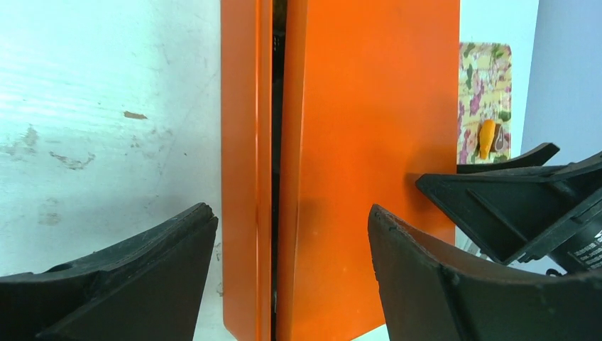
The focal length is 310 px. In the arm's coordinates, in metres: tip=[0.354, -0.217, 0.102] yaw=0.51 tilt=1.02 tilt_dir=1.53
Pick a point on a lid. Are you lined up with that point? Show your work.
Lid: at (369, 128)
Spot straight below the gripper: (257, 201)
Gap right in the picture ≈ 0.081 m
Gap up in the picture ≈ 0.044 m
Picture right, in the arm's axes = (cos(yaw), sin(yaw)) = (cos(0.51), sin(0.51)) = (0.873, 0.488)
Picture up, in the arm's axes = (-sin(yaw), cos(yaw)) = (-0.488, 0.873)
Move = gap right × picture right + gap up × picture up = 0.081 × (0.873, 0.488) + 0.044 × (-0.488, 0.873) = (0.049, 0.078) m
New position = tip + move = (0.354, -0.217) + (0.049, 0.078) = (0.403, -0.139) m
Length of the move = √(0.049² + 0.078²) = 0.092 m
Lined up (within 0.02 m)? 0.092 ≥ 0.02, so no
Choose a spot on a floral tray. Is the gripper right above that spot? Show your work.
Floral tray: at (477, 85)
Spot straight below the gripper: (257, 201)
Gap right in the picture ≈ 0.419 m
Gap up in the picture ≈ 0.130 m
Picture right, in the arm's axes = (cos(yaw), sin(yaw)) = (cos(0.51), sin(0.51)) = (0.873, 0.488)
Picture up, in the arm's axes = (-sin(yaw), cos(yaw)) = (-0.488, 0.873)
Move = gap right × picture right + gap up × picture up = 0.419 × (0.873, 0.488) + 0.130 × (-0.488, 0.873) = (0.302, 0.318) m
New position = tip + move = (0.354, -0.217) + (0.302, 0.318) = (0.656, 0.101) m
Length of the move = √(0.302² + 0.318²) = 0.439 m
Lined up (within 0.02 m)? 0.439 ≥ 0.02, so no
